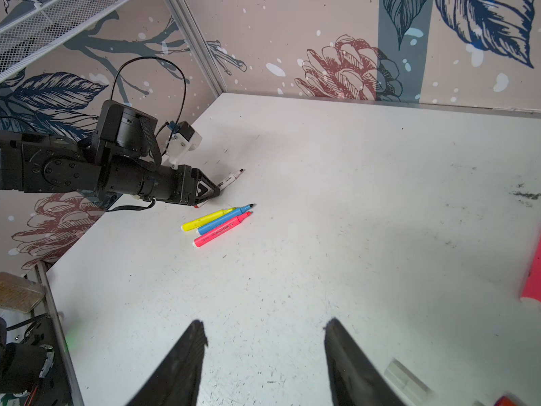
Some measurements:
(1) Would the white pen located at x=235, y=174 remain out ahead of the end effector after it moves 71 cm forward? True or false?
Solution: false
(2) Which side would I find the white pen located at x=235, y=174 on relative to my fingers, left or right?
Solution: left
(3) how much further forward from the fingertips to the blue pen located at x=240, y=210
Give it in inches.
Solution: 13 in
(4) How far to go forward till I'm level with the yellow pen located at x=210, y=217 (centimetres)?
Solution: 33 cm
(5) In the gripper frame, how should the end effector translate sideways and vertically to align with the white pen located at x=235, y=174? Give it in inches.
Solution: left 2 in; down 4 in
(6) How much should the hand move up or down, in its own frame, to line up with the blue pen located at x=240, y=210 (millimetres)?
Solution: down 128 mm
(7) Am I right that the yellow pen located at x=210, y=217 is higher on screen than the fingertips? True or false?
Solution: true
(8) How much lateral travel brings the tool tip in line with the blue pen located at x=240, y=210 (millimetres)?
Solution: left 43 mm
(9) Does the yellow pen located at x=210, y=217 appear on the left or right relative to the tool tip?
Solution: left
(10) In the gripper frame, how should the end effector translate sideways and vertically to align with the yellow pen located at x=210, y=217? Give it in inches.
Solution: left 4 in; down 6 in
